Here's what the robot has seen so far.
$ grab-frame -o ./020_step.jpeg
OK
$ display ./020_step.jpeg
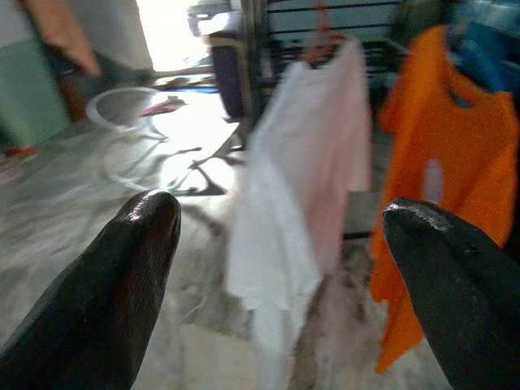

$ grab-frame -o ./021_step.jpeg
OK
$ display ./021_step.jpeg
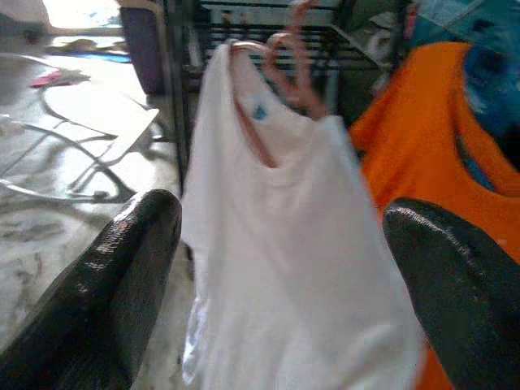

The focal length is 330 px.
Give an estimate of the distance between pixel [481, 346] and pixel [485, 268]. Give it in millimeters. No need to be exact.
~15mm
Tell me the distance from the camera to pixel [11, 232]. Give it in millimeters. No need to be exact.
~1011mm
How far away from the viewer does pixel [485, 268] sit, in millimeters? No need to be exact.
~66mm
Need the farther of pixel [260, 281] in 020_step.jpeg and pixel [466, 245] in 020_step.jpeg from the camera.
pixel [260, 281] in 020_step.jpeg
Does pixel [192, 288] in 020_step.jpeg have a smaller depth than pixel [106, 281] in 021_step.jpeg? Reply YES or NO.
NO
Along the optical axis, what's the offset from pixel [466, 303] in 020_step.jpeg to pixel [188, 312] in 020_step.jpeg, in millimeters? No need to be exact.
~921mm
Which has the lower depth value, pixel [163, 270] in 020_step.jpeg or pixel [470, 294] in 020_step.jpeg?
pixel [470, 294] in 020_step.jpeg
